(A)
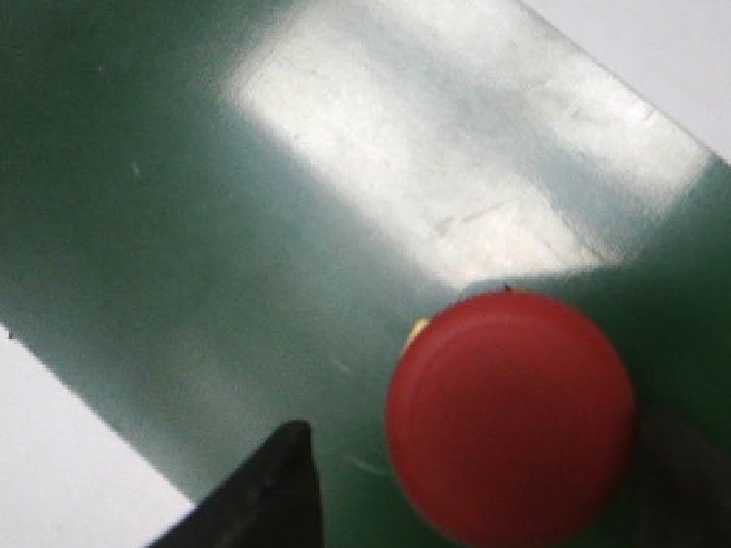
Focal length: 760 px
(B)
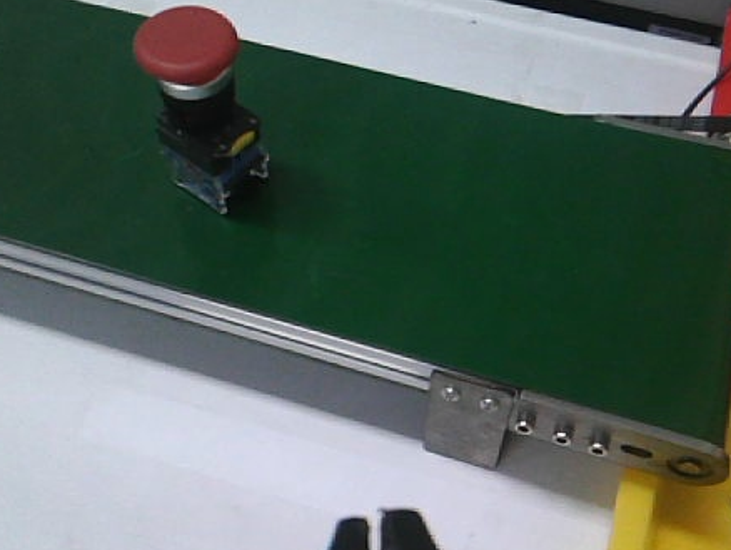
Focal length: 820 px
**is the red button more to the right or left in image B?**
left

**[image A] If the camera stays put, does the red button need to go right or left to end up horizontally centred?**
left

